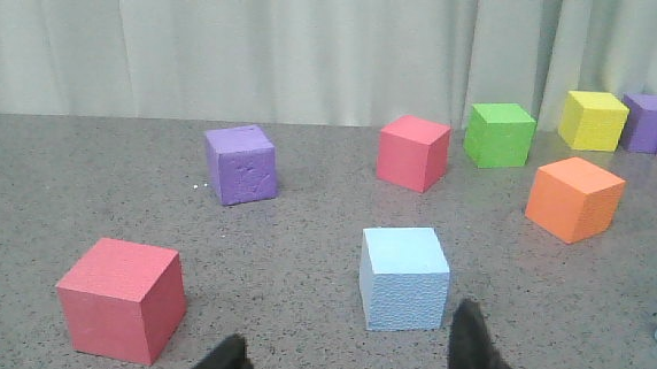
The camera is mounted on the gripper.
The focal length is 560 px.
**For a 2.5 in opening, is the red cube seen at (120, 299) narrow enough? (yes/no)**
No

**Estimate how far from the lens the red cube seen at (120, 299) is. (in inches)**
14.4 in

